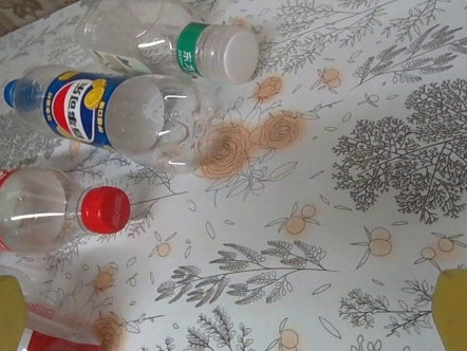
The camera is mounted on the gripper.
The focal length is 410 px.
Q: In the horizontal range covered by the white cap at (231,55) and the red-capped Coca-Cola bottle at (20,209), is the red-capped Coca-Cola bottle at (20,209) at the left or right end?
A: left
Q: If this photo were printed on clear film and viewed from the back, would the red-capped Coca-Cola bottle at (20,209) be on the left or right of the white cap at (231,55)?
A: right
